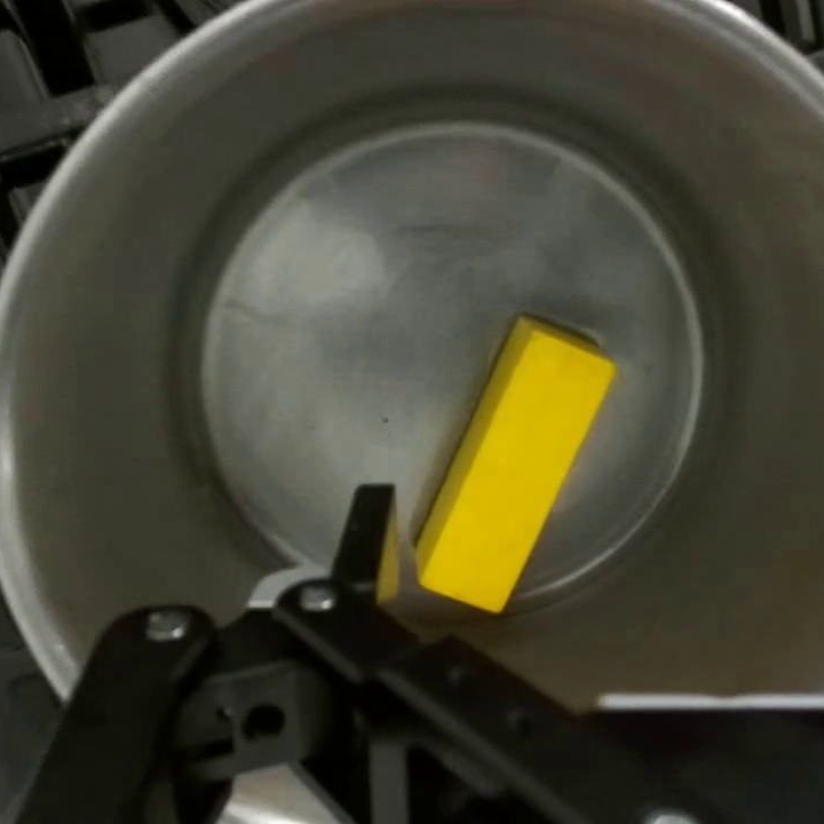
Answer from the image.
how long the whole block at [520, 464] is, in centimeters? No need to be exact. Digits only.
8
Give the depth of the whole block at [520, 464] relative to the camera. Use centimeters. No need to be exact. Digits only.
23
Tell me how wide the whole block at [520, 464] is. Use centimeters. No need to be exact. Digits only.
3
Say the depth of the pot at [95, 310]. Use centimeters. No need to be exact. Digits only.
18
